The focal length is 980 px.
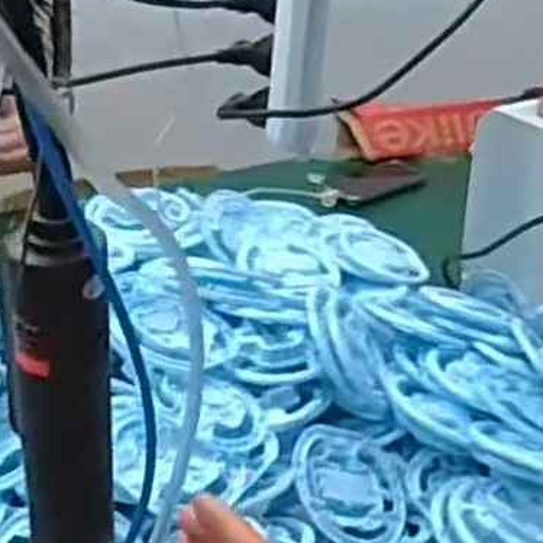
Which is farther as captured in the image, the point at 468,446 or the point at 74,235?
the point at 468,446

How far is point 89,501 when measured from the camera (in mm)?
410

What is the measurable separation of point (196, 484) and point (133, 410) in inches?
3.35

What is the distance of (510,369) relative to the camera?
0.836 meters

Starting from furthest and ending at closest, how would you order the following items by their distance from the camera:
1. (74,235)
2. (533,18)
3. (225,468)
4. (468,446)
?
(533,18) → (468,446) → (225,468) → (74,235)

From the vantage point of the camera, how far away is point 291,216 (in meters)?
1.167

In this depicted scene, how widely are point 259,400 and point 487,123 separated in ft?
1.170

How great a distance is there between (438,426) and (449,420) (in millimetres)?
14

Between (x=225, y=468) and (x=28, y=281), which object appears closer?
(x=28, y=281)

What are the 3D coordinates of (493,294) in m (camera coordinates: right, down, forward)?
(0.218, 0.023, 0.962)

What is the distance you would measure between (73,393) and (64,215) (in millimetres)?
79

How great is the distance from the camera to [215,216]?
3.633ft

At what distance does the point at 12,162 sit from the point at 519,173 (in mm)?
800

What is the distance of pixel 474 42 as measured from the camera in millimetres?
1548

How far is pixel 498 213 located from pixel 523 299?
8.5 centimetres

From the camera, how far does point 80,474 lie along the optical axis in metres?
0.401

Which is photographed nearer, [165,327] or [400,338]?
[165,327]

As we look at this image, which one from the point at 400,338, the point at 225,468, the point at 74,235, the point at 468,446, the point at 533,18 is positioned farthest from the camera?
the point at 533,18

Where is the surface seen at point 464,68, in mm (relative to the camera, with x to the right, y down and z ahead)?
(310, -326, 1568)

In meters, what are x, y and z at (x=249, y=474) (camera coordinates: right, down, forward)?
(-0.015, 0.145, 0.708)

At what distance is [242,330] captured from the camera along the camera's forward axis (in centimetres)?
82.2

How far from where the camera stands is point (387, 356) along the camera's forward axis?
86.9 centimetres

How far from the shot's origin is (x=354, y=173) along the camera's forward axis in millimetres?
1552
